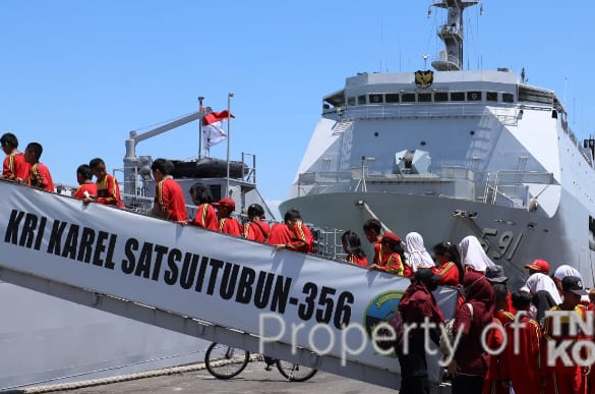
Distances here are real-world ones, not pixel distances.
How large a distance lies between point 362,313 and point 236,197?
44.7 feet

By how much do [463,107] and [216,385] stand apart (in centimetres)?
1238

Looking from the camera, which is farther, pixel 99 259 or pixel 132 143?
pixel 132 143

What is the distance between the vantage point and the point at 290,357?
10.0 meters

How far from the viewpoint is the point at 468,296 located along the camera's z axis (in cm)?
792

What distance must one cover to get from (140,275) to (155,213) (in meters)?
0.70

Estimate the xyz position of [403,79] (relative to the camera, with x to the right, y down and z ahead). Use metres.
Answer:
(2.71, -3.00, 23.62)

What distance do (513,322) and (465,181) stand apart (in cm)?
1255

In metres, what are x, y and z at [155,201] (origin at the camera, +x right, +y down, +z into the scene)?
(-1.54, 0.04, 10.33)

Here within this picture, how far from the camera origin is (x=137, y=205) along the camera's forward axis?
1690cm

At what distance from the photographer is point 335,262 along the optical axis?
9781 mm

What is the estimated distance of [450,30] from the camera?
1214 inches

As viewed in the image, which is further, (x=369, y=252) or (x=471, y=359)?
(x=369, y=252)

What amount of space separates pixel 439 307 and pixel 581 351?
160 cm

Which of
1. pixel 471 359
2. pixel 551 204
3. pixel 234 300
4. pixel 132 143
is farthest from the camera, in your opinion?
pixel 132 143

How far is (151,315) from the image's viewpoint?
34.1ft

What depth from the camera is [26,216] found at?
34.3ft

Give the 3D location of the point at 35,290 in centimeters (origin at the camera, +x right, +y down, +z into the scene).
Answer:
(-295, 106, 1091)

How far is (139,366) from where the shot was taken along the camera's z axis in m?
13.7

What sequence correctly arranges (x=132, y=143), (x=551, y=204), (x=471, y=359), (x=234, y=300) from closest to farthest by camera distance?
(x=471, y=359) → (x=234, y=300) → (x=551, y=204) → (x=132, y=143)

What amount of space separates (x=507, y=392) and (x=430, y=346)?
847 mm

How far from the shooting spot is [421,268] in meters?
8.34

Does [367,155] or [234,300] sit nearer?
[234,300]
